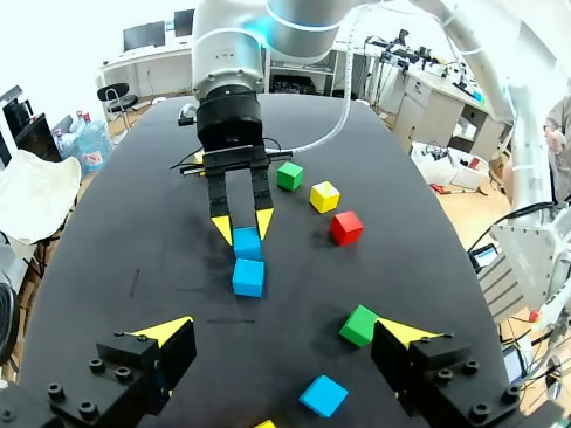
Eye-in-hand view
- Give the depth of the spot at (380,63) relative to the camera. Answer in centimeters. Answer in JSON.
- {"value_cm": 211.7}
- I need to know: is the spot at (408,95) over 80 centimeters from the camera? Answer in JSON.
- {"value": true}
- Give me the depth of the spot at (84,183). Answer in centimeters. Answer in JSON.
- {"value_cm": 147.8}
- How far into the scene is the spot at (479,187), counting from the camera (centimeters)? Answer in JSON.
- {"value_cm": 189.7}
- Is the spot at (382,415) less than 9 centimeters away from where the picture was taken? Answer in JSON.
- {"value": false}
